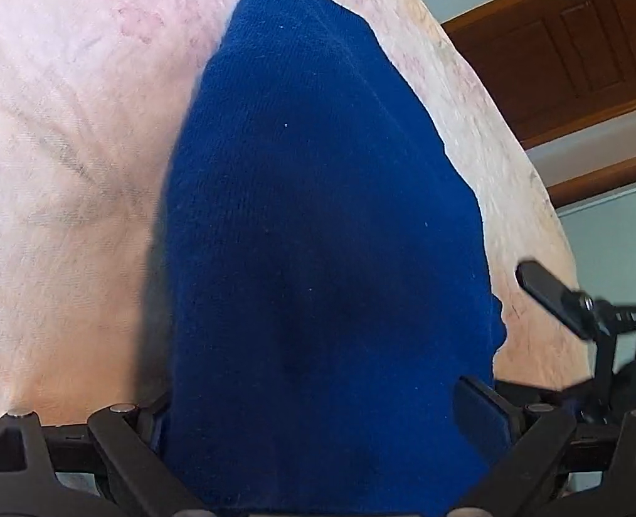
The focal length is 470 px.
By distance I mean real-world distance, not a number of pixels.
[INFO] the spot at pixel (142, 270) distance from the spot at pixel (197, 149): 5 cm
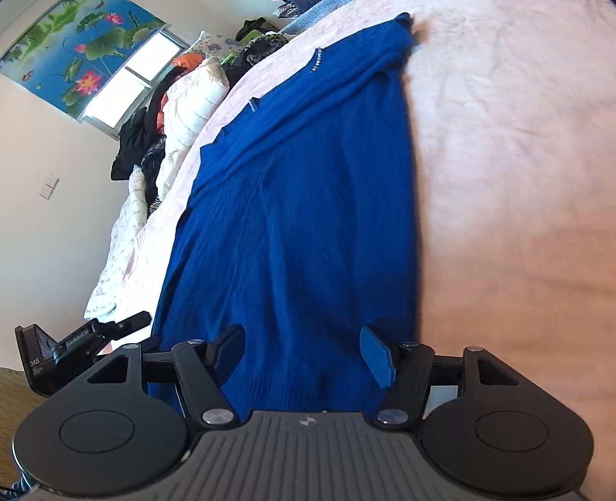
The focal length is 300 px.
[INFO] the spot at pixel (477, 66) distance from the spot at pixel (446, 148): 10 cm
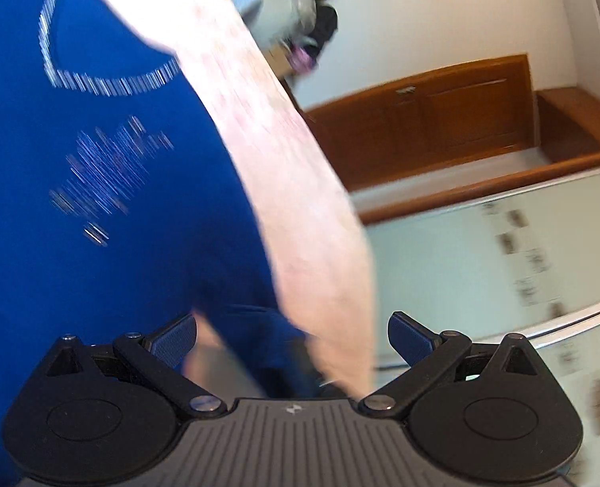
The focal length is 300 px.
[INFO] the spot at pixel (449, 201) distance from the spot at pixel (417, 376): 150 cm
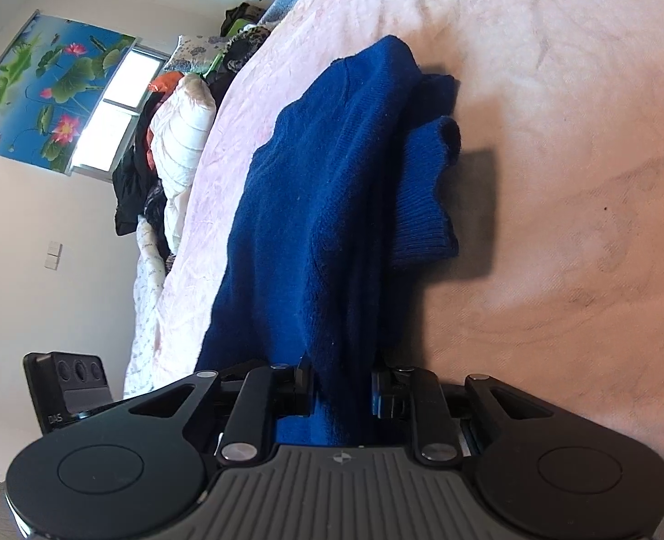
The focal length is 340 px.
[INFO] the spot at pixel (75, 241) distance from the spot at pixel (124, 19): 183 cm
